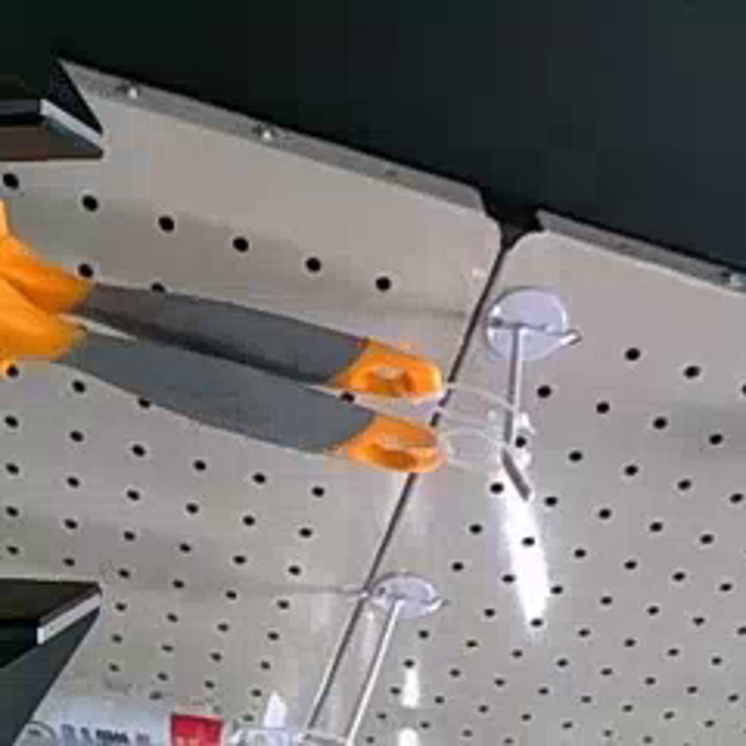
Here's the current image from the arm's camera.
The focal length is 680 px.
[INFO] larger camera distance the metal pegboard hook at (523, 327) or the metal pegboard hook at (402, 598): The metal pegboard hook at (402, 598).
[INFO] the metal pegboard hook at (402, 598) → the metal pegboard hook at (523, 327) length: 17.7 centimetres.
